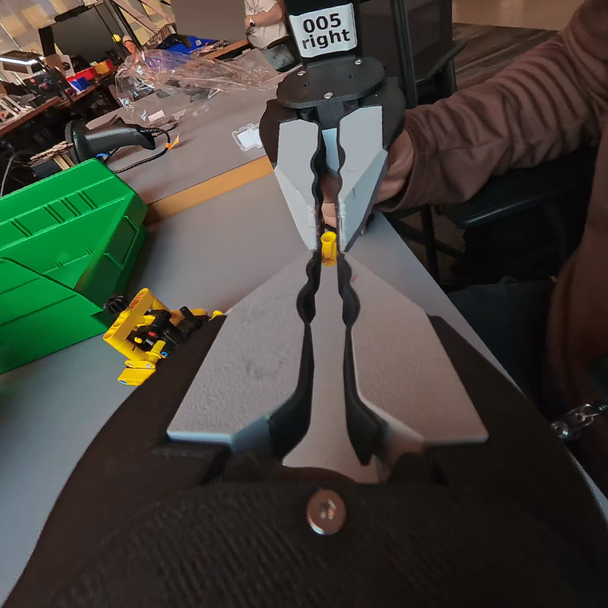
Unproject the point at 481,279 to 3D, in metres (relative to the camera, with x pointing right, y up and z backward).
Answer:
(0.523, 0.074, -0.908)

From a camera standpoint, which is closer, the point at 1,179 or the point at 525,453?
the point at 525,453

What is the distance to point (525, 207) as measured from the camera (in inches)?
12.14

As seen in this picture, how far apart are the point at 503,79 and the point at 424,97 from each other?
63.7cm

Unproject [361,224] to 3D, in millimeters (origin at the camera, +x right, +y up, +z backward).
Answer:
(30, 41, -160)

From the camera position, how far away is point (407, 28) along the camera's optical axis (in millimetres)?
523

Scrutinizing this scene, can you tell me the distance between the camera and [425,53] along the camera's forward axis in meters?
0.710

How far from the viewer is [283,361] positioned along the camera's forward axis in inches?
3.24

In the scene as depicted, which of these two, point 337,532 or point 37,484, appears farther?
point 37,484

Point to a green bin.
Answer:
(27,261)

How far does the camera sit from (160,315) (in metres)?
0.210

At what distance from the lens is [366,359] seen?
8.1cm

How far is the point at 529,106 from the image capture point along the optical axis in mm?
271

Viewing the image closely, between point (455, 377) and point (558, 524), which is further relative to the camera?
point (455, 377)

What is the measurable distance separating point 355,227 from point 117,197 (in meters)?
0.392

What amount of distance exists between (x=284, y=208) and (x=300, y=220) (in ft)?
0.722

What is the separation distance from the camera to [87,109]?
12.166 feet
